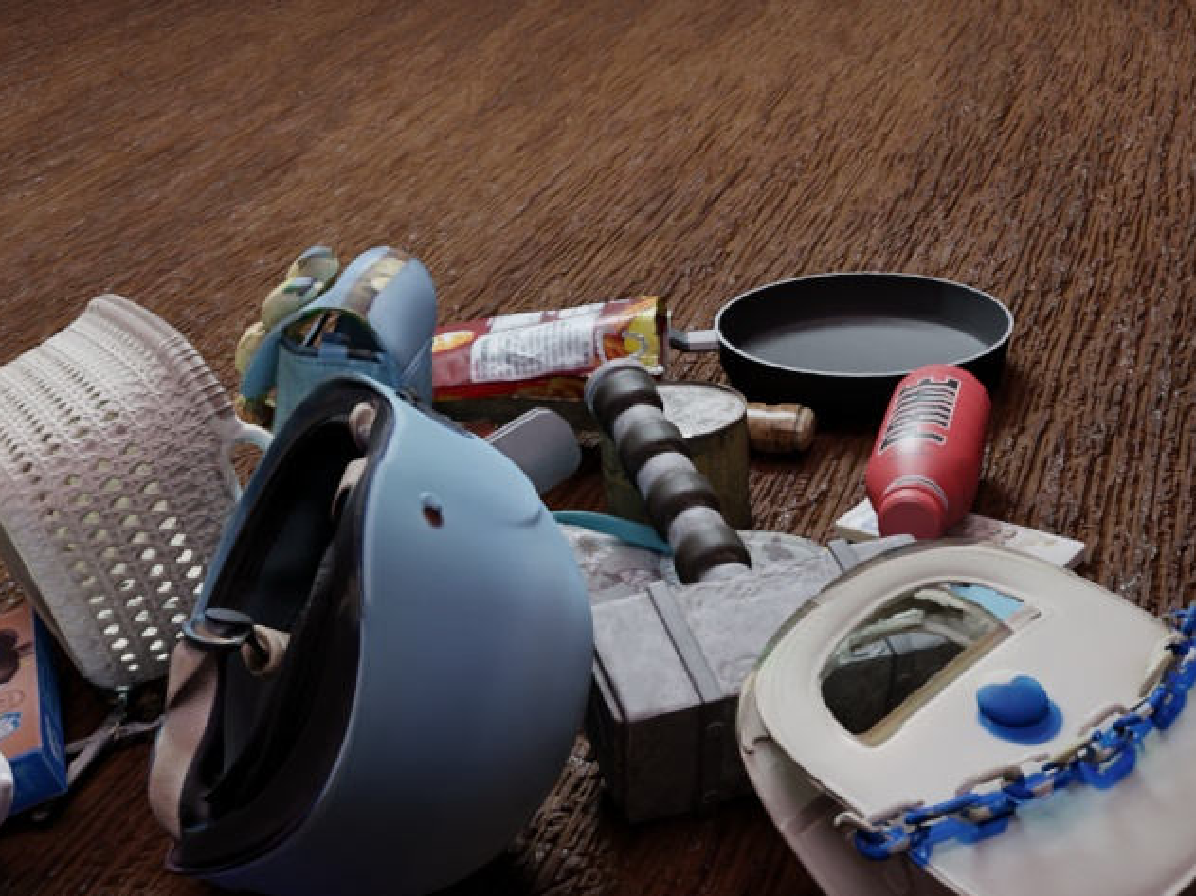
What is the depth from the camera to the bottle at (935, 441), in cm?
100.2
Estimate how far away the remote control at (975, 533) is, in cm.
99.9
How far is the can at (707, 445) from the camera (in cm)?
104.7
